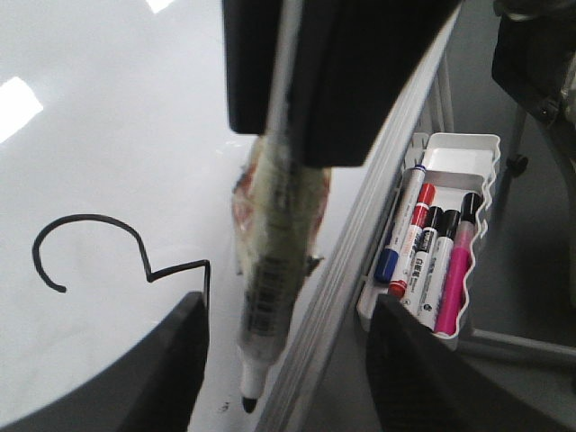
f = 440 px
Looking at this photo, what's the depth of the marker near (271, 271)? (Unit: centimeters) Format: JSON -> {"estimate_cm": 10.9}
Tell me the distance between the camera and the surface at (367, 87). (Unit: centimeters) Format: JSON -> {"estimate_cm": 8.3}
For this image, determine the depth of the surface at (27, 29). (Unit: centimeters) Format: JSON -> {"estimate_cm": 22.8}
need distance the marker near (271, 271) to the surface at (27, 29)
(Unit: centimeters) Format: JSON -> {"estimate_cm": 20.4}
